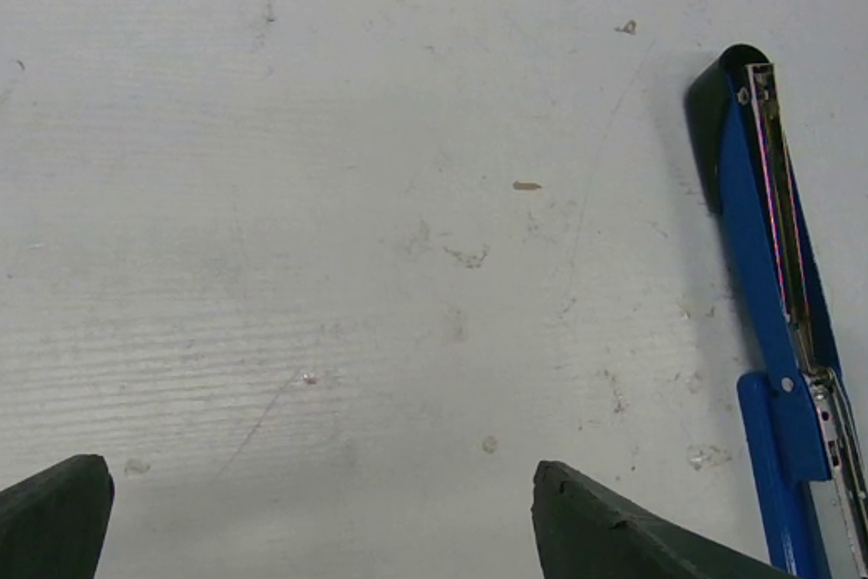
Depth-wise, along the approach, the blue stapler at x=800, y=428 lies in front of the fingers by 0.096 metres.
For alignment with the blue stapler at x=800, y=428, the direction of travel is right.
